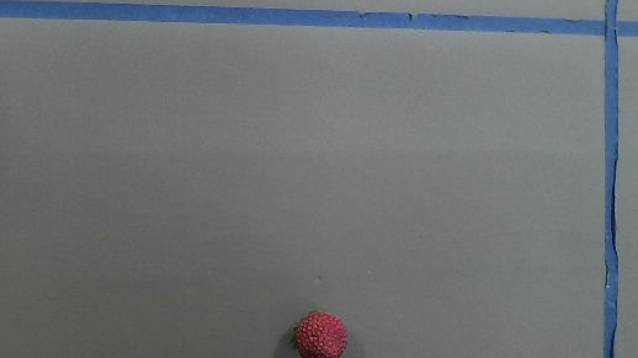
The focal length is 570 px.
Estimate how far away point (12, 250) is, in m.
0.326
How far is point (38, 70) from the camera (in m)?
0.326
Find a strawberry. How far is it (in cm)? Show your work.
Location: (320, 334)
Endpoints: (302, 357), (339, 319)
Size in the image = sqrt((339 - 302)^2 + (357 - 319)^2) = 53 px
Actual size: about 3.0 cm
Distance = focal length * actual size / size in the image = 570 * 3.0 / 53 = 32.3 cm
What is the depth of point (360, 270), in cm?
35.3
